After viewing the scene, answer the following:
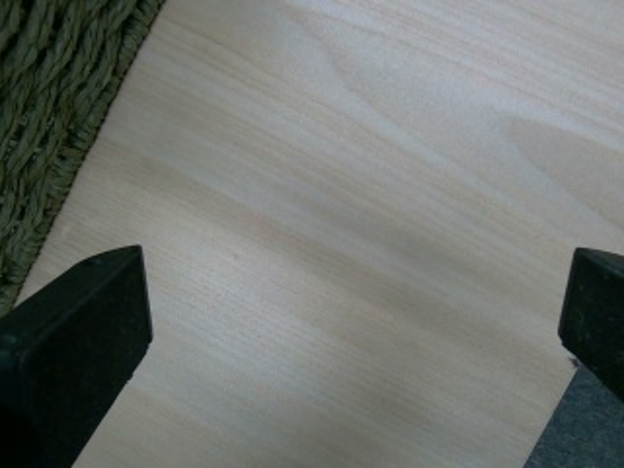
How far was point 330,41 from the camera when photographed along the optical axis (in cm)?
14.8

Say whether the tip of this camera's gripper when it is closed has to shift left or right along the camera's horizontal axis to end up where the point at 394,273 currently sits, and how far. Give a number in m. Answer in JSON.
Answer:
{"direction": "right", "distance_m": 0.019}

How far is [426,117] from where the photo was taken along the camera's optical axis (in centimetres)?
14.5

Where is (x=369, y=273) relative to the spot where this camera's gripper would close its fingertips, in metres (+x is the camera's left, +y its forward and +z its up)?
(-0.010, 0.037, -0.008)

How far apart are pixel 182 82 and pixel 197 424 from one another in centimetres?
12.6

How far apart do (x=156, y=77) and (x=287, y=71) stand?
0.049m

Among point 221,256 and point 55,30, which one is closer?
point 55,30

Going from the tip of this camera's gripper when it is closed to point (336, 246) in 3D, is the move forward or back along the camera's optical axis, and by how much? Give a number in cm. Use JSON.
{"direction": "forward", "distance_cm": 3.8}

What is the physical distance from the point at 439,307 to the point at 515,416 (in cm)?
4.6

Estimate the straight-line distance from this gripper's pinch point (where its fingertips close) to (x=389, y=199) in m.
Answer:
0.043

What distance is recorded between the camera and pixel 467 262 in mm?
145

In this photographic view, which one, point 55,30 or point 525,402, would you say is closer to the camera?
point 55,30

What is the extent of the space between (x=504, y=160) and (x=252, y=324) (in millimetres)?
105

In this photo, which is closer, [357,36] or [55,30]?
[55,30]

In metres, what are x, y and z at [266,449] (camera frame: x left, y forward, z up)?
(0.017, 0.156, -0.079)

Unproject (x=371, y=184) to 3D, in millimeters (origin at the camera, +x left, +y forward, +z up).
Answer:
(-21, 148, 17)

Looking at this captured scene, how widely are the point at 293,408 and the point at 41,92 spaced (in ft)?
0.431

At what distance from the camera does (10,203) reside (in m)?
0.135

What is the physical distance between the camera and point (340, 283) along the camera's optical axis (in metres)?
0.150

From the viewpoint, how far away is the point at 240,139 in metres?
0.153

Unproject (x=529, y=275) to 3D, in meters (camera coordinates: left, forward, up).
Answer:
(-0.074, 0.143, -0.014)

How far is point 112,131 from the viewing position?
0.158 metres

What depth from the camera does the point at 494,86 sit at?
14.2cm

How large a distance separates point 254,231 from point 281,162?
2.6 centimetres

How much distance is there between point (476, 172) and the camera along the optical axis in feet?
0.471
